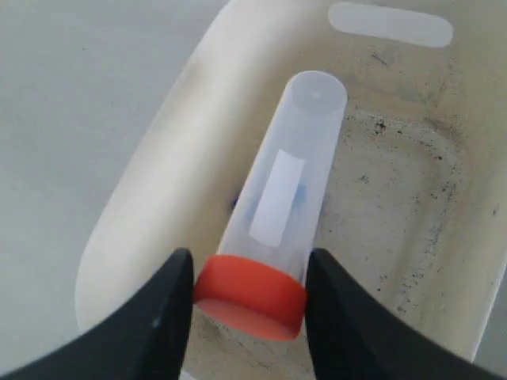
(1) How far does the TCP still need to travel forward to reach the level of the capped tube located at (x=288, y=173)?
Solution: 2.8 cm.
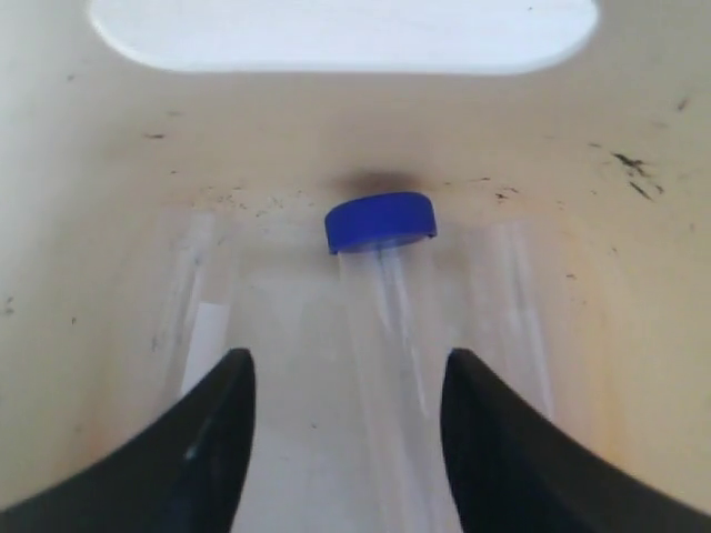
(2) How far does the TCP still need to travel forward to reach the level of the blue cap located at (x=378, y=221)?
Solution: 6.0 cm.
